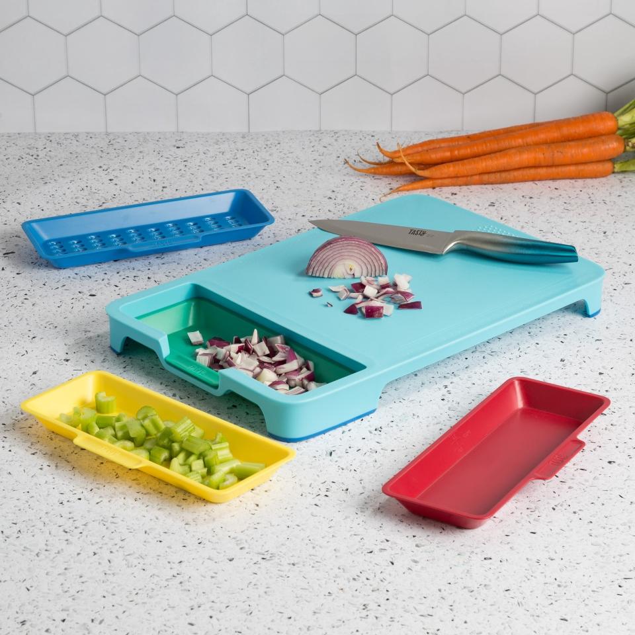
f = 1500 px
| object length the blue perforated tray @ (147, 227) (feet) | 0.8 |
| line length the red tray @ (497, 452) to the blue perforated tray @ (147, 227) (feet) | 1.7 |
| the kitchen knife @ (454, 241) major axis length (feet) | 0.8 |
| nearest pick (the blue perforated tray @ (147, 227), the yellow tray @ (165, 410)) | yellow tray |
